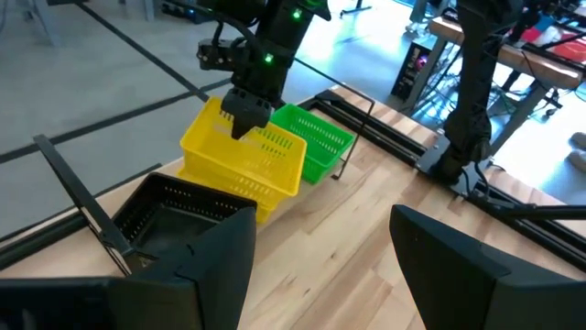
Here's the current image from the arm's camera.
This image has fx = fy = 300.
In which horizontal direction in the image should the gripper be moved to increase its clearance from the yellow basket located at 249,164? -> right
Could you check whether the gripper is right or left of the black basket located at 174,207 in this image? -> right
